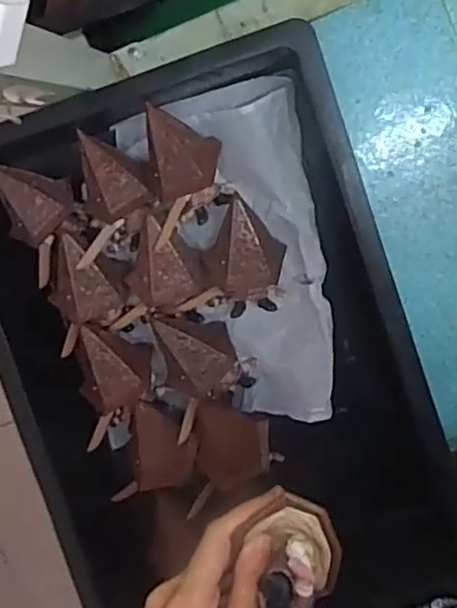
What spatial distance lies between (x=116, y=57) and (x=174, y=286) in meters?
0.205

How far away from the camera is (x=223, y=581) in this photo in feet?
1.273

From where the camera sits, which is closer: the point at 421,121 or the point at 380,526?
the point at 421,121

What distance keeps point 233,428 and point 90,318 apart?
0.152 meters

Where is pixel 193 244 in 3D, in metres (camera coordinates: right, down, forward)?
(-0.029, -0.053, 0.532)

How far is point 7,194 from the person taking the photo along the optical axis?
0.502 meters

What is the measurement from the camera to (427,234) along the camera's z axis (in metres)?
0.521

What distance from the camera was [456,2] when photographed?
46.2cm

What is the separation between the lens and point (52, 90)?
0.416 meters

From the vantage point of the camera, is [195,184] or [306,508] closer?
[306,508]

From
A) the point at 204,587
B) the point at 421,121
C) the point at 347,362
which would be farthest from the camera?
the point at 347,362

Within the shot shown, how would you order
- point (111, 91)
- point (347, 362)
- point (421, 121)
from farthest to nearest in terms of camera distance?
1. point (347, 362)
2. point (421, 121)
3. point (111, 91)

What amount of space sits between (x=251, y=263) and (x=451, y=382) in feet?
0.692

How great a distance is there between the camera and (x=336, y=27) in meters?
0.481

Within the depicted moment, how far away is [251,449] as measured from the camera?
0.545 m

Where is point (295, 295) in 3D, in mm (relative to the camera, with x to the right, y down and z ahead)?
(58, -9, 532)

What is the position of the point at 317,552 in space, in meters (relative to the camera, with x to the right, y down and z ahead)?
(0.053, 0.142, 0.393)

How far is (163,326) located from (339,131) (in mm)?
215

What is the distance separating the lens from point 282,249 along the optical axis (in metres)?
0.503

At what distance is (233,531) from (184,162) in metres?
0.254

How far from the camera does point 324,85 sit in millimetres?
416

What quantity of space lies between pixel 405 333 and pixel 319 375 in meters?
0.087

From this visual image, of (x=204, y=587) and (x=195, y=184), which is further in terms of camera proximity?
(x=195, y=184)
